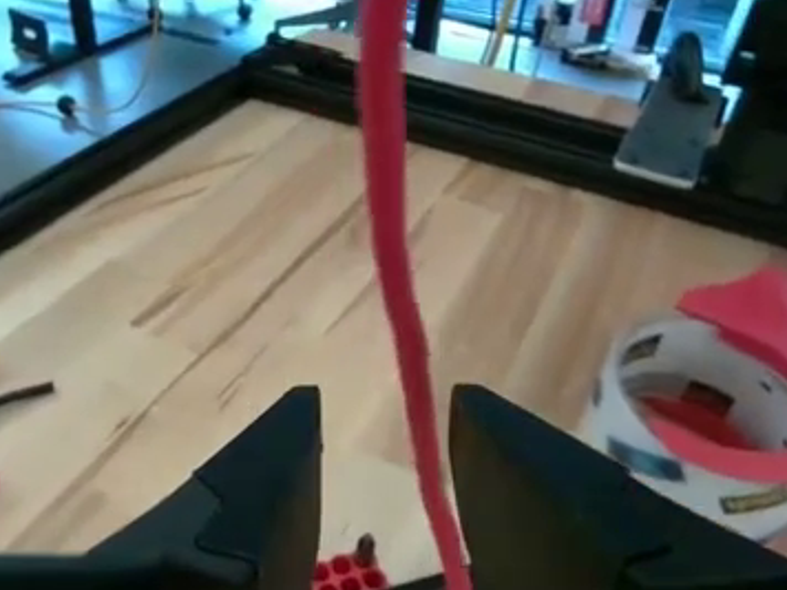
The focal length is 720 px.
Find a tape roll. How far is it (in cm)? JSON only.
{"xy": [726, 412], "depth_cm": 30.7}
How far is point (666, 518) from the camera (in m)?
0.064
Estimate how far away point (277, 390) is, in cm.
32.5
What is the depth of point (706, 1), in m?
2.590
